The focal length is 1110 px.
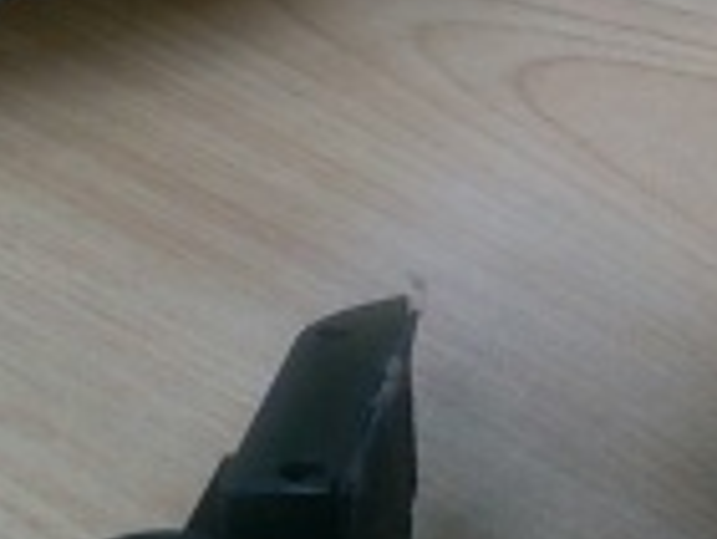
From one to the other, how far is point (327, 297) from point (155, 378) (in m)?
0.02

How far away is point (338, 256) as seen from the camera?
0.450 ft

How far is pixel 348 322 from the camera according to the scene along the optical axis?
96 millimetres

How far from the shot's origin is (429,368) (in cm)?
12.7

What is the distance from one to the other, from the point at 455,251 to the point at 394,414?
52 millimetres

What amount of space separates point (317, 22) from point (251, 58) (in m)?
0.01

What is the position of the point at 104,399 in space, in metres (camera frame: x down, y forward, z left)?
(0.015, 0.131, 0.029)

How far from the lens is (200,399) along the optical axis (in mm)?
129

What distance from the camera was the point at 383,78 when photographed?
15.1 cm

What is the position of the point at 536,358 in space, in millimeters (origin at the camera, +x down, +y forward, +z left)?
(10, 126, -21)

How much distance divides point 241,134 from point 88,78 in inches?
0.96

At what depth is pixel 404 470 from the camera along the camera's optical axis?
9.0cm

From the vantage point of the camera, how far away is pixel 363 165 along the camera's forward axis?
0.14m

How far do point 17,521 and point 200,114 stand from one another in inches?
2.28

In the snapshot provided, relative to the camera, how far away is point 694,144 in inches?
5.45

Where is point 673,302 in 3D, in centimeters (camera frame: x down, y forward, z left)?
(0.4, 12.7, -3.7)

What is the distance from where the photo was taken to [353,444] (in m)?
0.07
